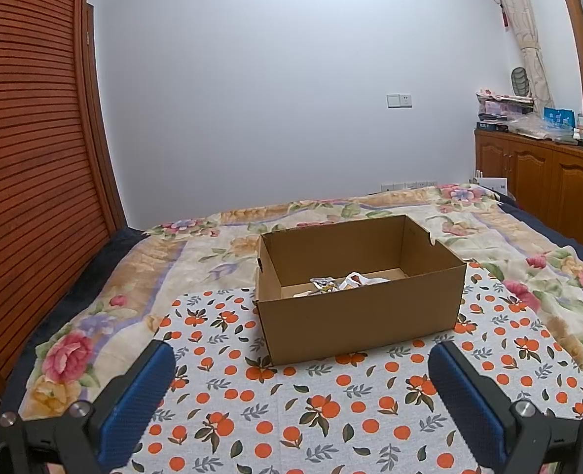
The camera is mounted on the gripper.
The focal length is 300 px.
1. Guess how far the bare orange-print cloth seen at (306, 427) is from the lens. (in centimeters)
approx. 31.8 centimeters
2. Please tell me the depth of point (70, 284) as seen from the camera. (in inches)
approx. 26.9 inches
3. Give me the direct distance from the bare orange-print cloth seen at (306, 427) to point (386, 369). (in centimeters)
approx. 14.5 centimeters
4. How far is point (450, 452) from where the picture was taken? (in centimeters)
approx. 24.3 centimeters
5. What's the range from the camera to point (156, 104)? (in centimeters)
approx. 169.7 centimeters
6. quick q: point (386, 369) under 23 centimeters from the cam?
no
